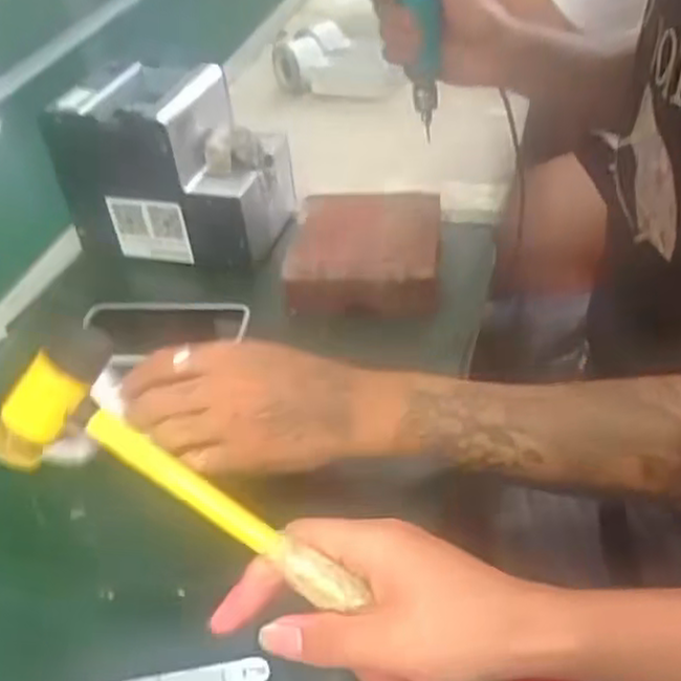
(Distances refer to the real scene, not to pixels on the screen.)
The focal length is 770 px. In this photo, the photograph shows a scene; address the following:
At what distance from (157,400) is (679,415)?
1.045 feet

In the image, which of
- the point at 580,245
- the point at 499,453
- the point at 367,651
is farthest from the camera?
the point at 580,245

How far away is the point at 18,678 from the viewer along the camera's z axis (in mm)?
428

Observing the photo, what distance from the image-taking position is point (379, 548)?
340mm

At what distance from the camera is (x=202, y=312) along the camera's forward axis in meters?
0.716

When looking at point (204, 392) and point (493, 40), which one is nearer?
point (204, 392)

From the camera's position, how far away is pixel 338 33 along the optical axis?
116.7 centimetres

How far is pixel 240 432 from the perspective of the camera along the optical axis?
1.540 feet

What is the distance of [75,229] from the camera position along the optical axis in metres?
0.795

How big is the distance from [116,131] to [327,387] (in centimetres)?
35.4

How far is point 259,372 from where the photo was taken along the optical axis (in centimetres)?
48.2

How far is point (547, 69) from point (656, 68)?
0.235 meters

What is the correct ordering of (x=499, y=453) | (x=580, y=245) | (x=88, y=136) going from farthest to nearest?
(x=580, y=245) > (x=88, y=136) > (x=499, y=453)

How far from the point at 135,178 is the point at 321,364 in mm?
333

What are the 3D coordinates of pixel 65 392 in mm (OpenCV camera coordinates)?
(-113, 22, 318)

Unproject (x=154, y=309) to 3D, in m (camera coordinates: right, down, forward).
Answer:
(-0.168, -0.026, 0.709)

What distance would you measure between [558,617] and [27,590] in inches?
13.01

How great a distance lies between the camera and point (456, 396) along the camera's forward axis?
483mm

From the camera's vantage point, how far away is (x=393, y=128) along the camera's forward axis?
109.1 cm

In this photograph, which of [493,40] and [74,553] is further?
[493,40]

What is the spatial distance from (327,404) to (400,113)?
70.2 centimetres

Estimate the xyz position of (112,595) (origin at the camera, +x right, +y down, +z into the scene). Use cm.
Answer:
(-14.3, 16.0, 47.2)

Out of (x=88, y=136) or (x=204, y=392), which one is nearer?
(x=204, y=392)
